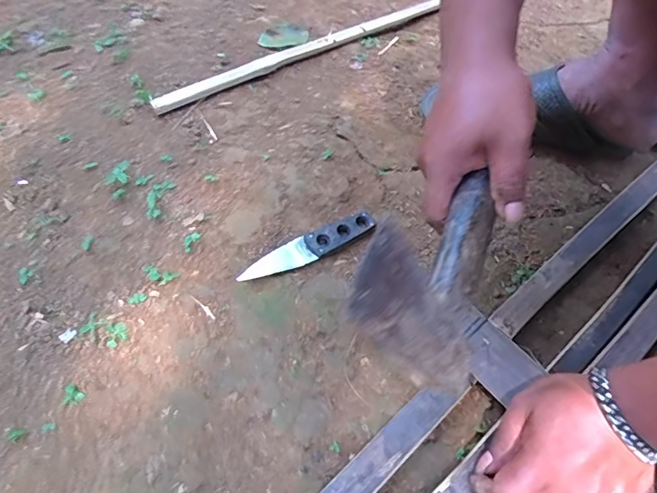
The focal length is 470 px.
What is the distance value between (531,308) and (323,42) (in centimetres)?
46.4

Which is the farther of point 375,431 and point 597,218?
point 597,218

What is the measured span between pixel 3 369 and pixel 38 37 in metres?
0.51

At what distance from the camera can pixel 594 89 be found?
514 mm

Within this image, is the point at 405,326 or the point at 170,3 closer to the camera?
the point at 405,326

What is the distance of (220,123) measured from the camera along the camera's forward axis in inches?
22.62

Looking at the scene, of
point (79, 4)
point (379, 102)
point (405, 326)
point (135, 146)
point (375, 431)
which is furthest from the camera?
point (79, 4)

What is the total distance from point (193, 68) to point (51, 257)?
0.32 meters

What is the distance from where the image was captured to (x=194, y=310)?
43.6 cm

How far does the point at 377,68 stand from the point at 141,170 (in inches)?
14.00

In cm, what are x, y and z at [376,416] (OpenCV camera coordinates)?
(4.1, 14.6, 40.1)

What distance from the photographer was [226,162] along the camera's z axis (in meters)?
0.54

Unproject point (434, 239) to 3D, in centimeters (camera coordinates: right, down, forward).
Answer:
(11.7, -0.8, 51.3)

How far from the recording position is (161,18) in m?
0.72

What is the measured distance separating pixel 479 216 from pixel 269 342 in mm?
213

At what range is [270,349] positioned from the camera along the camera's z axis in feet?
1.36

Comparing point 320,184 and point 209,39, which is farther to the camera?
point 209,39

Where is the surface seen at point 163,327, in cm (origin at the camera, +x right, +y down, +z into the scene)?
(-15.2, 7.4, 42.9)

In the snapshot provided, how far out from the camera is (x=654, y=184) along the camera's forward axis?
0.53 metres

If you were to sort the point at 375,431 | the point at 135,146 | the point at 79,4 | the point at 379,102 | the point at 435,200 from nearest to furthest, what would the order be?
the point at 435,200 < the point at 375,431 < the point at 135,146 < the point at 379,102 < the point at 79,4

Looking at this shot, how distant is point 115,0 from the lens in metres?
0.75

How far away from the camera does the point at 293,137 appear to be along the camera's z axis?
0.56m

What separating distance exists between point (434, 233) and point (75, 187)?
0.41 meters
